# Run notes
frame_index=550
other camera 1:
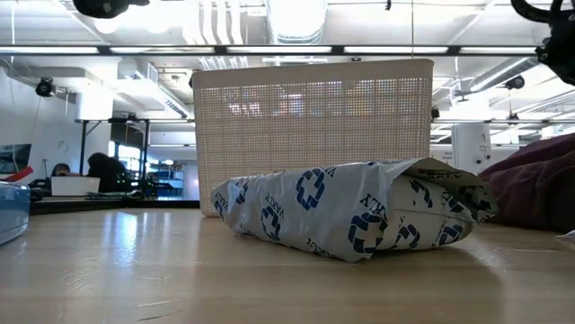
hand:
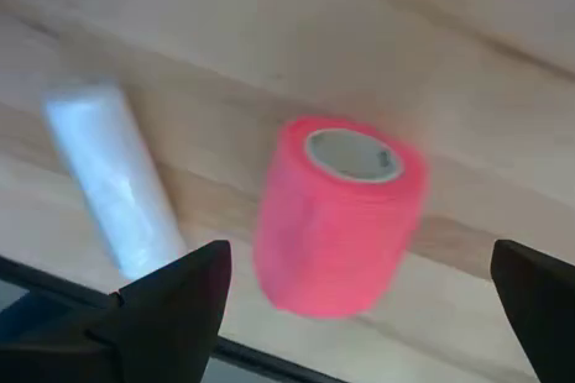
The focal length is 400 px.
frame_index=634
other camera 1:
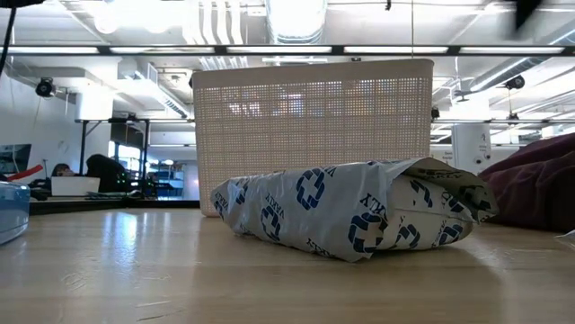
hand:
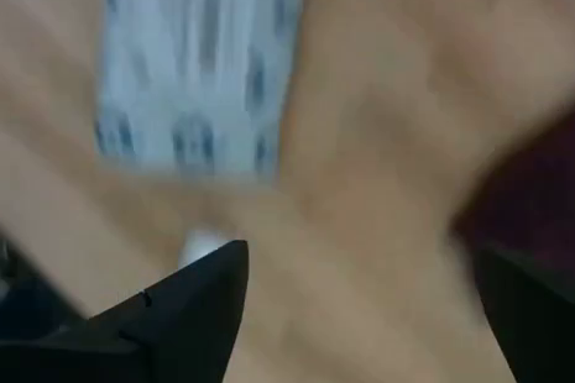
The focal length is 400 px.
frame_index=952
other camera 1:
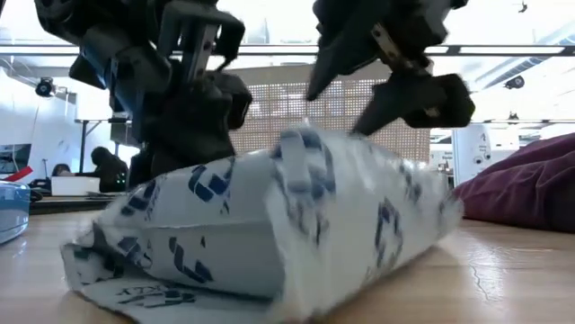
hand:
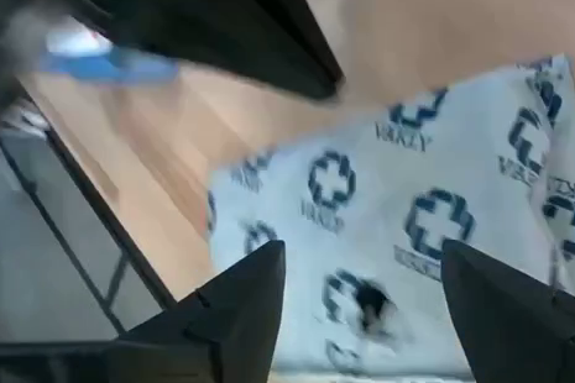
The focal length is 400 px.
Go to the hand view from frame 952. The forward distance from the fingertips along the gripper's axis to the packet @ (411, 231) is 65mm.
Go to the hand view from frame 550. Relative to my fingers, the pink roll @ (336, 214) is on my left.
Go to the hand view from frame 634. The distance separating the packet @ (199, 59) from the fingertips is 175mm.
